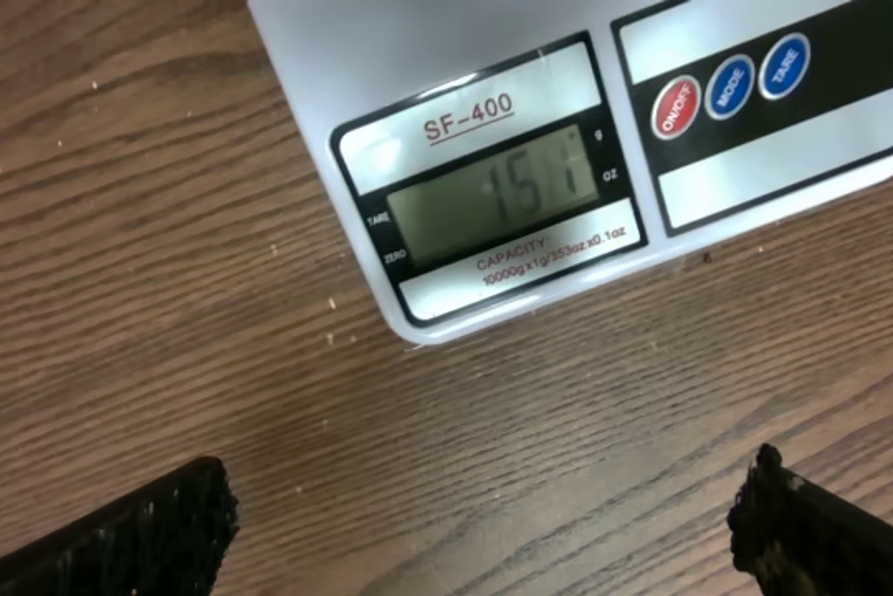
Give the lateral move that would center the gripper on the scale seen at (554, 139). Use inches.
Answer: right by 0.6 in
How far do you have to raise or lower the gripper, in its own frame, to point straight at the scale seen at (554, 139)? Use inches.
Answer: up by 1.9 in
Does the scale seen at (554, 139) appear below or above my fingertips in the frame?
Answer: above
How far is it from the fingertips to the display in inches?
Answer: 2.8 in
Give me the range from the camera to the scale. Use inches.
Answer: 5.3 in
